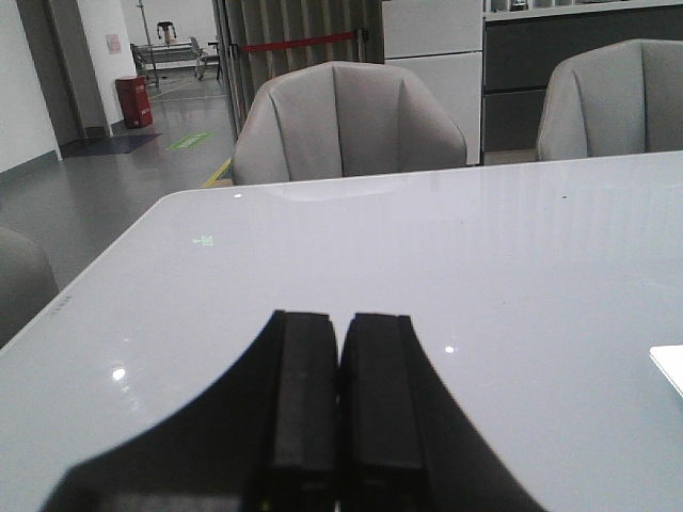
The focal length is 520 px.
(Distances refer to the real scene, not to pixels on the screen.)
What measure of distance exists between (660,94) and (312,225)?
784 millimetres

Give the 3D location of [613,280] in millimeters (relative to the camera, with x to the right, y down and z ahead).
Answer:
(259, 46, 505)

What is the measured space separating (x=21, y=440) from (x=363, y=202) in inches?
20.72

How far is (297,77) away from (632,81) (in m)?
0.69

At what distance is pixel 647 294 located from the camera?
476 mm

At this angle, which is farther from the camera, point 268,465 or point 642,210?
point 642,210

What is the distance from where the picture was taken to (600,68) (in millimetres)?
1041

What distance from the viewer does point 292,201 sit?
0.82m

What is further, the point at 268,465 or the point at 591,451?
the point at 591,451

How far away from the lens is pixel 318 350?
0.334 feet

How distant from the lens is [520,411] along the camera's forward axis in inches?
14.06

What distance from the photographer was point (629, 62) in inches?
41.30

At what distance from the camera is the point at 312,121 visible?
3.822 feet

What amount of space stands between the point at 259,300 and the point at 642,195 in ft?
1.72

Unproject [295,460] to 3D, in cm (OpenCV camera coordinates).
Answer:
(-0.7, 3.2, 7.4)

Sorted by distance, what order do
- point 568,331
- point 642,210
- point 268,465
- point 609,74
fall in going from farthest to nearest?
point 609,74
point 642,210
point 568,331
point 268,465

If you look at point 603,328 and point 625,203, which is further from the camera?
point 625,203

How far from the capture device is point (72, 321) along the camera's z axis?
0.53 m

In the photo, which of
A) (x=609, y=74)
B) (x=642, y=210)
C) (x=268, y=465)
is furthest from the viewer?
(x=609, y=74)

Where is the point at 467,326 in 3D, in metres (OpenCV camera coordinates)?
(0.109, 0.082, 0.454)

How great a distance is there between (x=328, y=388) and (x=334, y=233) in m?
0.60

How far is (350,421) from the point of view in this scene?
82mm

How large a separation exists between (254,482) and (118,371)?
1.401ft
